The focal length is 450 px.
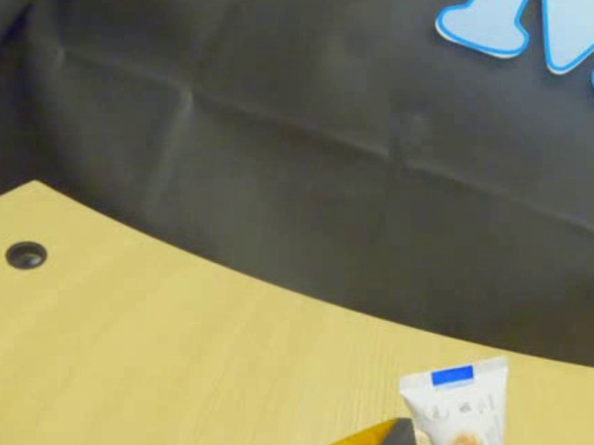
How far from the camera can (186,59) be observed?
69.4 cm

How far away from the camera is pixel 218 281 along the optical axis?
58.7 centimetres

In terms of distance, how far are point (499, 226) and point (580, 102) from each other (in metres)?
0.244

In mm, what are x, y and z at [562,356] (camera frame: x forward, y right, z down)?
(607, 421, 264)

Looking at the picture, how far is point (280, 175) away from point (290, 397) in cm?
38.1

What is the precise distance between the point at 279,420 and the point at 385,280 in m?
0.355

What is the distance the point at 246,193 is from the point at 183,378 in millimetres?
367

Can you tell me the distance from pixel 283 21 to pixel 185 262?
41.7 cm

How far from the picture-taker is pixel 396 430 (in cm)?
13.8

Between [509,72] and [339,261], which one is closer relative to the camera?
[509,72]

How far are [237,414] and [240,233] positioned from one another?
381 mm

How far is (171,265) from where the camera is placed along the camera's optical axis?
1.938 feet

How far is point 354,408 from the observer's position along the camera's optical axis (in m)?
0.404

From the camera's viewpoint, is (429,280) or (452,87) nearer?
(452,87)

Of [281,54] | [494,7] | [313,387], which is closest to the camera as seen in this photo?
[313,387]

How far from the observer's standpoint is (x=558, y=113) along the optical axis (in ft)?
1.722

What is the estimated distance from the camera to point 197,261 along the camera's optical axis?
24.44 inches

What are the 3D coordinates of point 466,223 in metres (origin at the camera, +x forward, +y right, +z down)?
(0.609, 0.246, 0.002)

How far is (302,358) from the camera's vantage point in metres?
0.473

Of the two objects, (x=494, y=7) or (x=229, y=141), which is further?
(x=229, y=141)

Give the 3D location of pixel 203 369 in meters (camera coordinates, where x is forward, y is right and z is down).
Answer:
(0.418, -0.108, 0.157)

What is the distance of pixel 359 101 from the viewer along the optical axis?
0.623 m

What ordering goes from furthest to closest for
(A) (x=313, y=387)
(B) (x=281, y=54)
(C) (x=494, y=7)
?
(B) (x=281, y=54)
(C) (x=494, y=7)
(A) (x=313, y=387)
